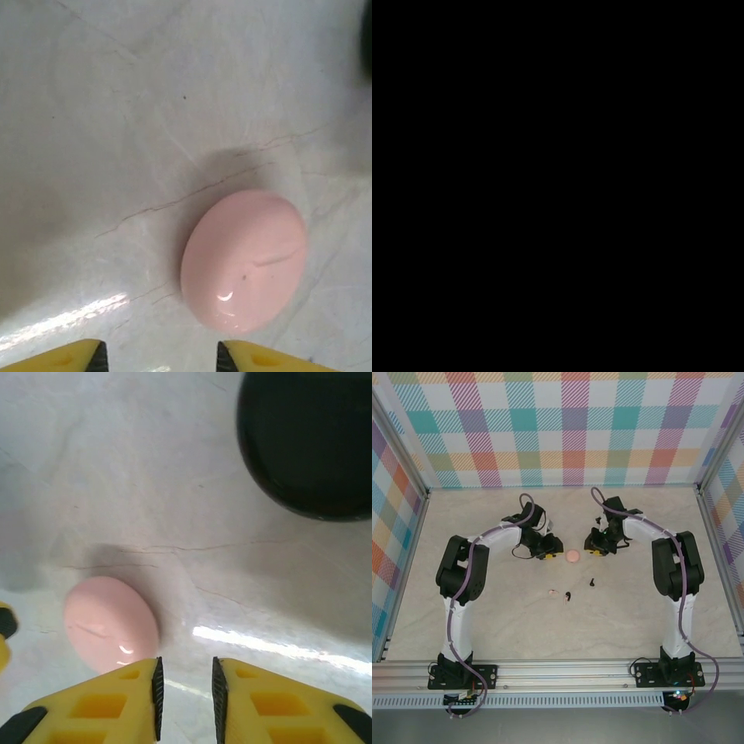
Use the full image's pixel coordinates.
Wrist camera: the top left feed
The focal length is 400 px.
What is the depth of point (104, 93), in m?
0.099
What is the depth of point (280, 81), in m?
0.136
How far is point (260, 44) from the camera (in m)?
0.125
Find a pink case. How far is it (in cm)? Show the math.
Location: (243, 261)
Endpoints: (211, 327), (277, 195)
Size in the image = √((277 − 211)² + (327 − 195)²) = 148 px
Real size ≈ 4.7 cm
Distance = focal length × real size / size in the image = 400 × 4.7 / 148 = 12.7 cm
